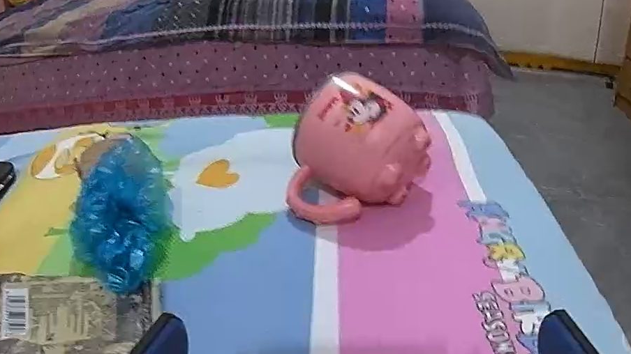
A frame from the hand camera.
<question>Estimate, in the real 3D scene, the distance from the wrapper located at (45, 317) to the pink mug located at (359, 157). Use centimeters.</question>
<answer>21.0 cm</answer>
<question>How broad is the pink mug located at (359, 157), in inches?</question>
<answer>3.4 in</answer>
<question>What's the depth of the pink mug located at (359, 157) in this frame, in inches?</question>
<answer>10.2 in</answer>
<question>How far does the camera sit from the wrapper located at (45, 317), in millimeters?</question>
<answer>183 mm</answer>
